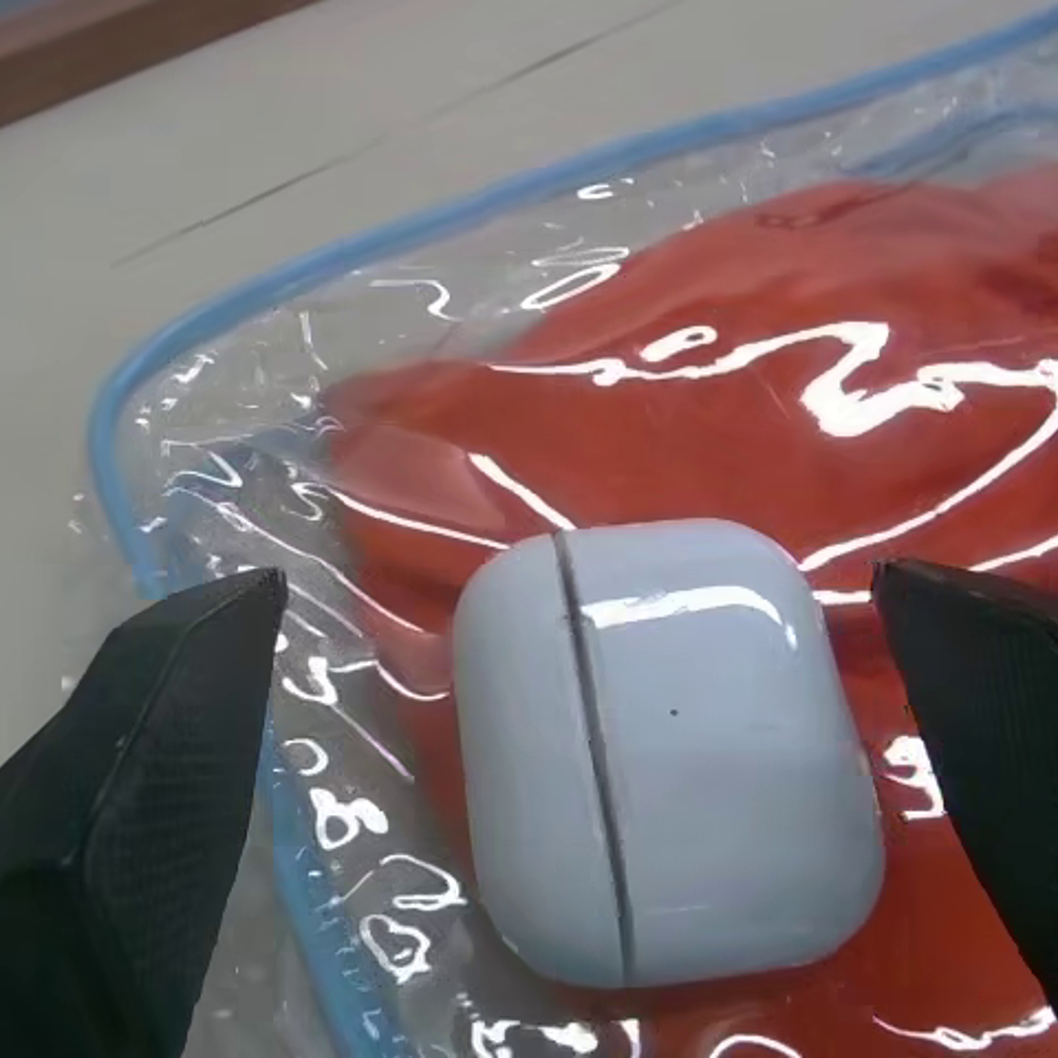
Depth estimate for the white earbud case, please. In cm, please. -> 9.3 centimeters
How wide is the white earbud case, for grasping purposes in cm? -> 4.4 centimeters
